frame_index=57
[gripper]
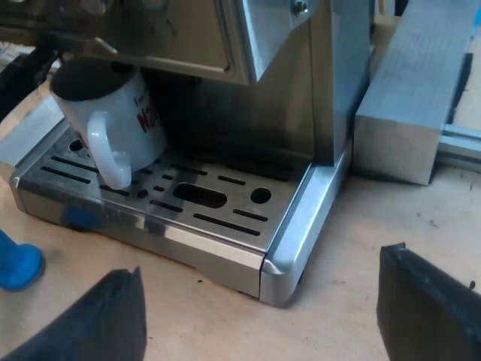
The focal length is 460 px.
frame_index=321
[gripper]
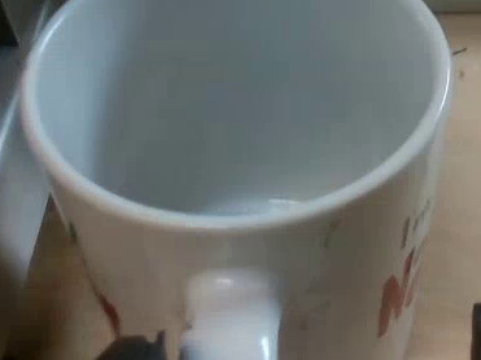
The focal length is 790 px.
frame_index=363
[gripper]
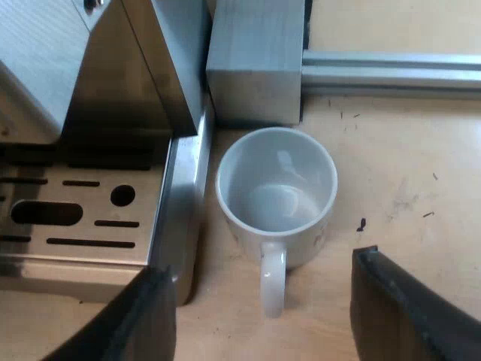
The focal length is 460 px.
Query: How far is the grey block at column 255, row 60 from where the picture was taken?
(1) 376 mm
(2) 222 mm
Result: 1
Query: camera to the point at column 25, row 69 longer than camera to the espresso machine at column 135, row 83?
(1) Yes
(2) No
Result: 2
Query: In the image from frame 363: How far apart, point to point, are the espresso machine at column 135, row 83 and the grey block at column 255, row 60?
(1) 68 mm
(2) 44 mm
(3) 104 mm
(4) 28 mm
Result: 3
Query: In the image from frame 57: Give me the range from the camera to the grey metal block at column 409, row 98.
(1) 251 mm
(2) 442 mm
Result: 2
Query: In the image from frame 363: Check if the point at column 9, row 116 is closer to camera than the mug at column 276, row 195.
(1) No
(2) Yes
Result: 2
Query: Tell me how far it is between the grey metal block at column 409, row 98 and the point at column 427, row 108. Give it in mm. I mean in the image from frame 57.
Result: 21 mm
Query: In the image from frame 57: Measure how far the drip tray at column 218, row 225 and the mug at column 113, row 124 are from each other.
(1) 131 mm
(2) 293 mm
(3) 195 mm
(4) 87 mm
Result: 1
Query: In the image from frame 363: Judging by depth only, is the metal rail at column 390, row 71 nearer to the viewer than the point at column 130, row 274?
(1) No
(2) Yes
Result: 1
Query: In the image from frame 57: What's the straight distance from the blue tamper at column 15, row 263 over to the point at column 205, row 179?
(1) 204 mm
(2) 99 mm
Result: 1
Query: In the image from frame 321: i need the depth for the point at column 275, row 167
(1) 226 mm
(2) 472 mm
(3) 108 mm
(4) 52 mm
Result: 1
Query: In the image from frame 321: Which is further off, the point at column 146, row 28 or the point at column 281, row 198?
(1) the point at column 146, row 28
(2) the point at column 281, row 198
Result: 2
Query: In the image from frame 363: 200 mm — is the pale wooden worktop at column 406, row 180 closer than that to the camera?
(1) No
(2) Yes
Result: 1
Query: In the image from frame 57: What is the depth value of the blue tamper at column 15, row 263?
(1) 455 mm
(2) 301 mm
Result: 1
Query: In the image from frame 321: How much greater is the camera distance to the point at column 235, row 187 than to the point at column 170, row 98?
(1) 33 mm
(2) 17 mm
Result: 1
